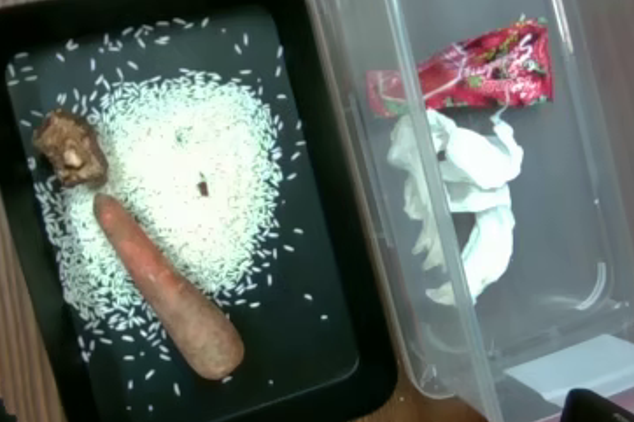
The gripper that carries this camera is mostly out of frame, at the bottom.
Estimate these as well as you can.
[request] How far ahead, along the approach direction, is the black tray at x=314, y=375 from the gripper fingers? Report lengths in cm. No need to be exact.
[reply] 22
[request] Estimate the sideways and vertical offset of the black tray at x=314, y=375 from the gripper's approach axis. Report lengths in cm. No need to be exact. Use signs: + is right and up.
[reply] (+2, -18)
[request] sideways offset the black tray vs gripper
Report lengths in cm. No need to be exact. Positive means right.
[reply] +2
